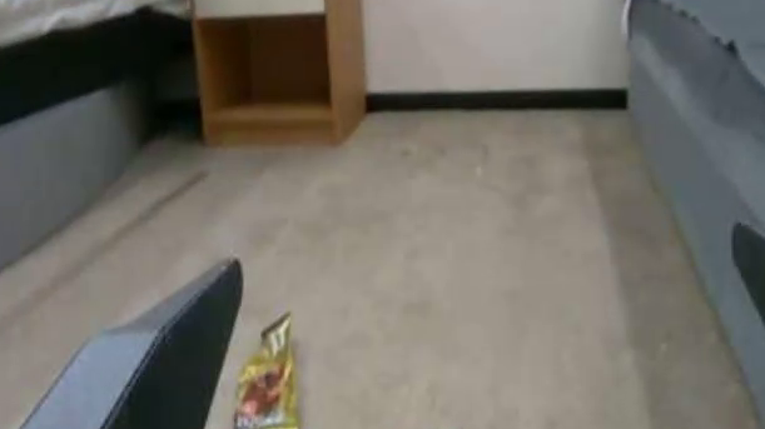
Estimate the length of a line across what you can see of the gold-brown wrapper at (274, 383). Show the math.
Actual size ≈ 7.4 cm
Edge pixels: (237, 387), (297, 382)
Size in the image = √((297 − 237)² + (387 − 382)²) = 60 px
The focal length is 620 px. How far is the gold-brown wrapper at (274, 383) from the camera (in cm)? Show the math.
Depth = focal length × actual size ÷ size in the image = 620 × 7.4 ÷ 60 = 76.5 cm
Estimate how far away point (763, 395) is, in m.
0.650
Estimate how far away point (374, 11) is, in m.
1.925
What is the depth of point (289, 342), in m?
0.835
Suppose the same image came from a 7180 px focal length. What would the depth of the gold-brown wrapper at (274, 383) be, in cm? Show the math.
Depth = focal length × actual size ÷ size in the image = 7180 × 7.4 ÷ 60 = 885.5 cm
